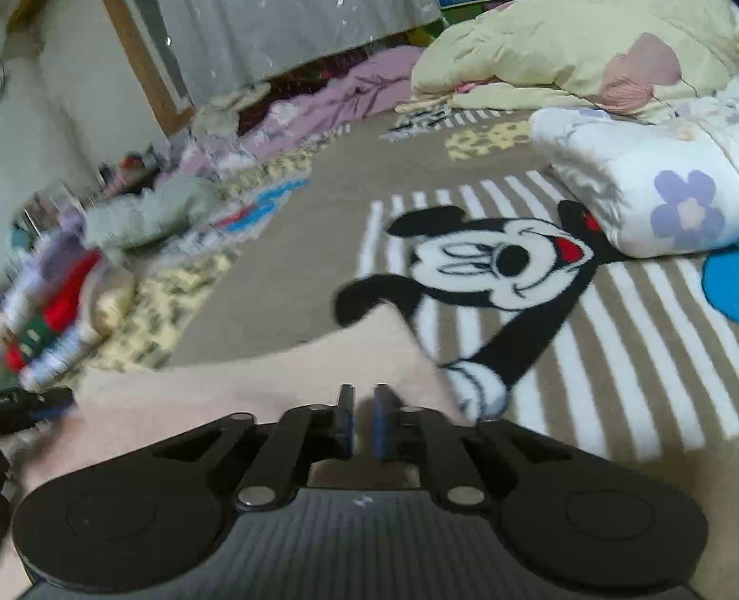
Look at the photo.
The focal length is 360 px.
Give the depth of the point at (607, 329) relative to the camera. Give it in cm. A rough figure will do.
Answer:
15
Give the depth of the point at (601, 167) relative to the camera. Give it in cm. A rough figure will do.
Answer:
16
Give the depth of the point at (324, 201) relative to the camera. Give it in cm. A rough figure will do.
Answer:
44
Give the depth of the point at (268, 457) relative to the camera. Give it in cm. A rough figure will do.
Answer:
7
